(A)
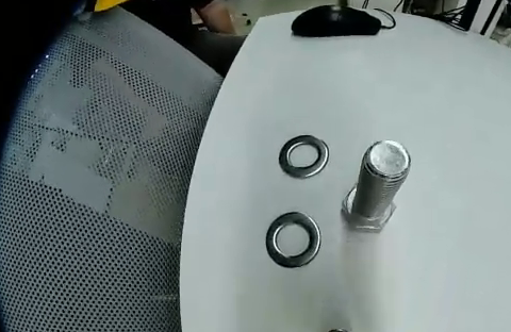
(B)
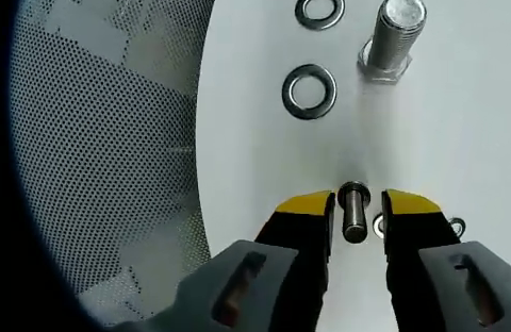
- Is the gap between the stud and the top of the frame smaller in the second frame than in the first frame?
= yes
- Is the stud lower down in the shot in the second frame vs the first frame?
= no
